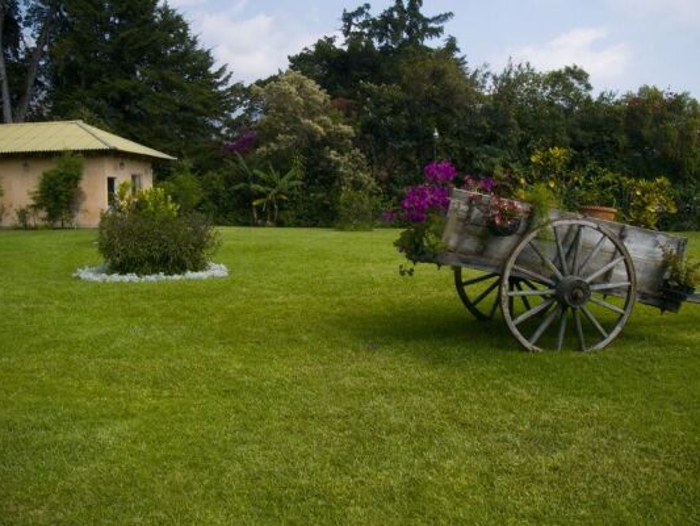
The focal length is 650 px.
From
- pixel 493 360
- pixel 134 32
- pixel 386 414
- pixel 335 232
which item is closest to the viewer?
pixel 386 414

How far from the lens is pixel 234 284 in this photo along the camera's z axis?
968cm

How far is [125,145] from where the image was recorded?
24.8 meters

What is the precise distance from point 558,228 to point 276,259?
807 cm

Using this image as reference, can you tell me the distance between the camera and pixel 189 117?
3478 centimetres

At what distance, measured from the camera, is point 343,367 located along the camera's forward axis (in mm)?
5263

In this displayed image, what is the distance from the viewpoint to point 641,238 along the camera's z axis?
18.2ft

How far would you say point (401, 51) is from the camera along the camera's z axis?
117ft

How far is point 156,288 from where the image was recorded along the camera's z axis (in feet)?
30.5

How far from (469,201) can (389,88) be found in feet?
80.0

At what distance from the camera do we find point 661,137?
26.3 m

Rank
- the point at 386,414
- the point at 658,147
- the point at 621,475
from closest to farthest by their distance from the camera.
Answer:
the point at 621,475
the point at 386,414
the point at 658,147

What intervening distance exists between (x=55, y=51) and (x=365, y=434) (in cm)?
3442

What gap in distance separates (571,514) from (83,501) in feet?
7.53

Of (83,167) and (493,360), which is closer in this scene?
(493,360)

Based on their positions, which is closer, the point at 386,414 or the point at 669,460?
the point at 669,460

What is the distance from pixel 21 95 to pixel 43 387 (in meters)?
36.0

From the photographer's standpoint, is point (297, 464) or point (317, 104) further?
point (317, 104)

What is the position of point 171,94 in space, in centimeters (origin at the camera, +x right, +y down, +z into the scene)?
(-946, -895, 3459)

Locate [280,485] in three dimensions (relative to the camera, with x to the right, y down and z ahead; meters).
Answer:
(-0.35, 1.11, 3.24)

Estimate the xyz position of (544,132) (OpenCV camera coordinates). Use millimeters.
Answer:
(8373, -5630, 27561)

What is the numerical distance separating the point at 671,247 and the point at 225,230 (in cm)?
1774

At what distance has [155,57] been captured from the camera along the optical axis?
3509 centimetres
